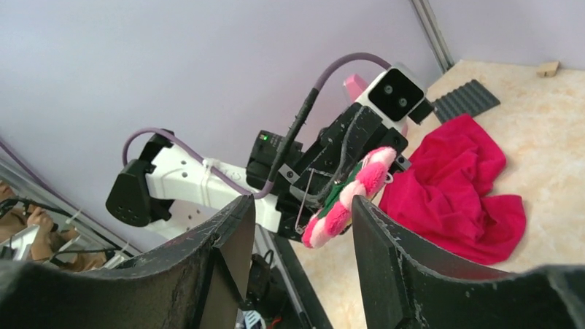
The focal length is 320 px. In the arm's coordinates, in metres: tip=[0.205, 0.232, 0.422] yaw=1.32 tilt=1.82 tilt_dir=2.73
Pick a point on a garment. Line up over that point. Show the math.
Garment: pixel (437, 201)
Where the gripper would land: (323, 225)
Error right in the image ≈ 0.049 m
Error up in the image ≈ 0.281 m
Image right, in the arm's axes = (cos(yaw), sin(yaw)) = (cos(1.32), sin(1.32)) = (0.248, 0.969)
Image up, in the arm's axes = (-sin(yaw), cos(yaw)) = (-0.969, 0.248)
Move = error right × image right + error up × image up = 0.049 × (0.248, 0.969) + 0.281 × (-0.969, 0.248) = (-0.260, 0.117) m
Goal = tip + move = (0.205, 0.232) + (-0.260, 0.117) = (-0.055, 0.349) m
Distance to move = √((-0.260)² + 0.117²) = 0.285 m
Lined up before moving (within 0.02 m)? 0.285 ≥ 0.02, so no
